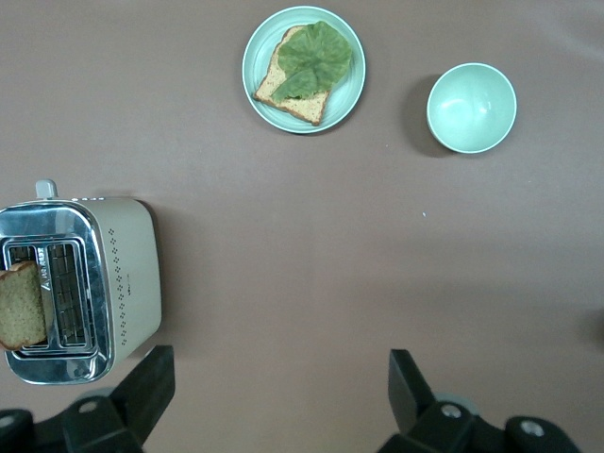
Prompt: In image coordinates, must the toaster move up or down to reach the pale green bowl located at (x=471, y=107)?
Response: up

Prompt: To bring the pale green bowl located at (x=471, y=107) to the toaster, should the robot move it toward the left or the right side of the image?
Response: left

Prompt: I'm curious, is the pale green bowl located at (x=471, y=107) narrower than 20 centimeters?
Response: yep

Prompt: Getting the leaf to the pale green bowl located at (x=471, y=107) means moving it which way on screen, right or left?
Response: right

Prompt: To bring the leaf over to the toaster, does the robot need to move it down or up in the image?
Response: down

